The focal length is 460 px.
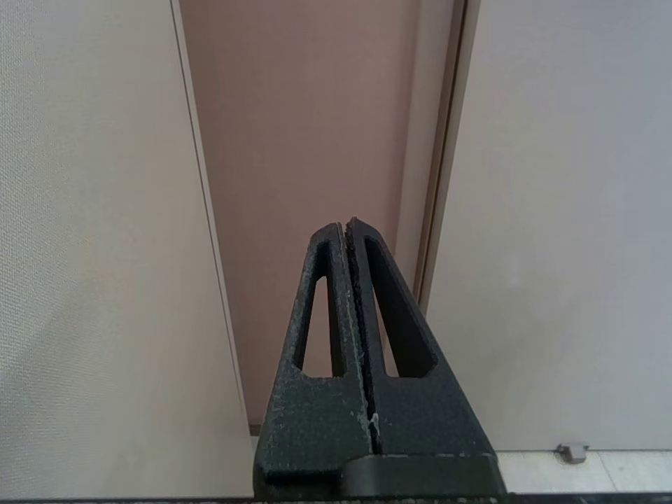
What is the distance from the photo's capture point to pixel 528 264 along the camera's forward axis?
624 millimetres

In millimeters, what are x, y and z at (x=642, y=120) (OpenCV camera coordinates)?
(332, -143, 519)

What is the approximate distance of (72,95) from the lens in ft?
0.824

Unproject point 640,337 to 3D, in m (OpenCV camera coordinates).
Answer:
(0.450, 0.126, 0.701)

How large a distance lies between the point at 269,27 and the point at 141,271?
0.325 m

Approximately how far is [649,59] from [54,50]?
1.774 ft

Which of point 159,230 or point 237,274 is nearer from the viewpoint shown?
point 159,230

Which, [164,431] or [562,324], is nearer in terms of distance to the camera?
[164,431]

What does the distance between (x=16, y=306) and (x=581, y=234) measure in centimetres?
60.9

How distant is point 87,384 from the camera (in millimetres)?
264

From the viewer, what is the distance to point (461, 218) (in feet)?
1.919

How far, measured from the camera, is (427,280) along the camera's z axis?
2.144 feet

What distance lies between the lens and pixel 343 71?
1.743ft

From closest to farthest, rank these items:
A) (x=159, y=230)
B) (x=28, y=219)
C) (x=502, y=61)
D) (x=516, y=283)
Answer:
(x=28, y=219) < (x=159, y=230) < (x=502, y=61) < (x=516, y=283)

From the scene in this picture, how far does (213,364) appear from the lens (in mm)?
546

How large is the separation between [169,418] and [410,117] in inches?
16.65

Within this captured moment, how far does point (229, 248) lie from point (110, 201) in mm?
384

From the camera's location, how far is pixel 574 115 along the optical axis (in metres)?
0.516

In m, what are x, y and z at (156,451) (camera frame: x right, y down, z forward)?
(-0.151, 0.167, 0.367)

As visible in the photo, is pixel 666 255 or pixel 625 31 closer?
pixel 625 31

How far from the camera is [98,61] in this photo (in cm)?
27.9

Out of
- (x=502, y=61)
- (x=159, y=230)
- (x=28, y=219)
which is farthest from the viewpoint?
(x=502, y=61)

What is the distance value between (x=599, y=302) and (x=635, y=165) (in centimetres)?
20.7
